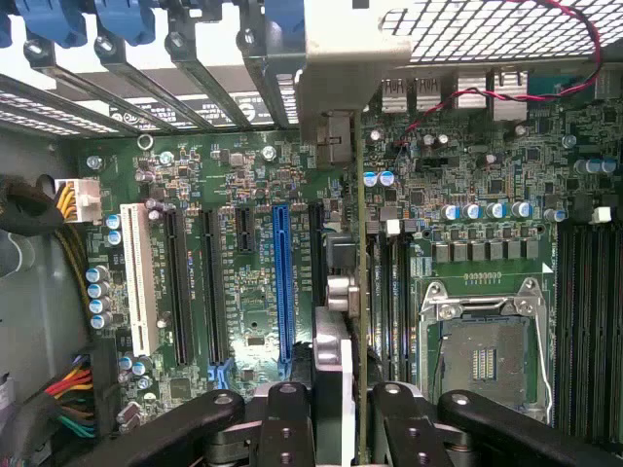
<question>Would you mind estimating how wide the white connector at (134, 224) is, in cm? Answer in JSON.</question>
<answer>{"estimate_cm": 1.4}</answer>
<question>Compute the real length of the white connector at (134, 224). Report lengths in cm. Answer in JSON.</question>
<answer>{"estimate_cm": 8.4}</answer>
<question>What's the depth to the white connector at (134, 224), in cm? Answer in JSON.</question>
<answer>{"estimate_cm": 20.7}</answer>
